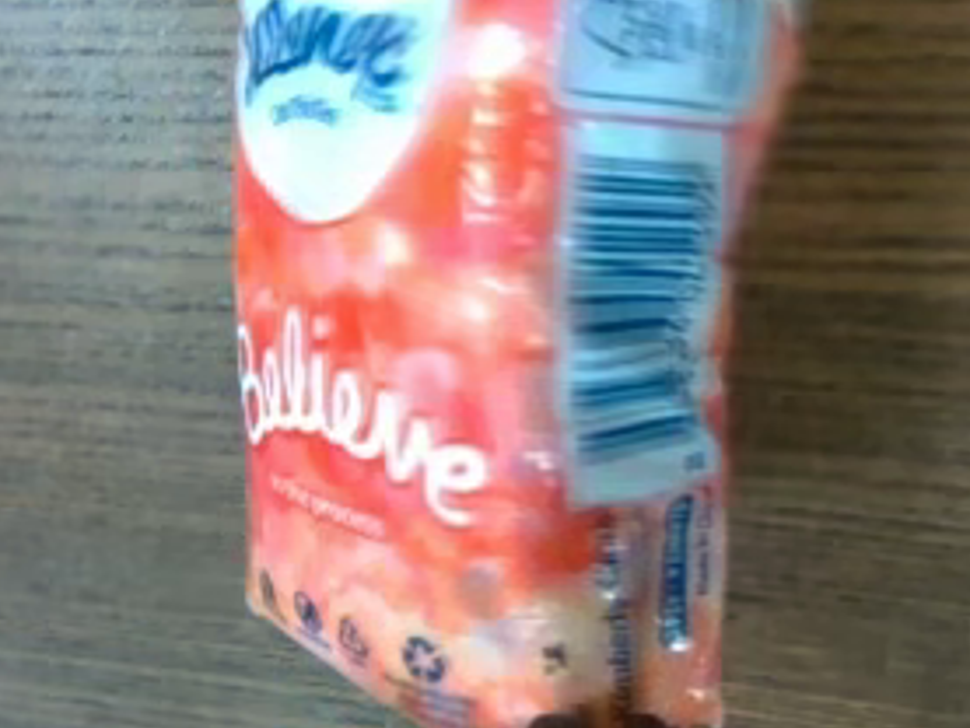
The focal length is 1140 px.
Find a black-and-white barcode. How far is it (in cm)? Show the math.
Location: (646, 166)
Endpoints: (638, 499), (644, 128)
Apparent size = √((644 − 638)² + (499 − 128)²) = 371 px
Physical size ≈ 3.0 cm
Depth = focal length × physical size ÷ apparent size = 1140 × 3.0 ÷ 371 = 9.2 cm
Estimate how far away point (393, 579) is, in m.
0.100
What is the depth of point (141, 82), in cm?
14.1
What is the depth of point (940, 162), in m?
0.125
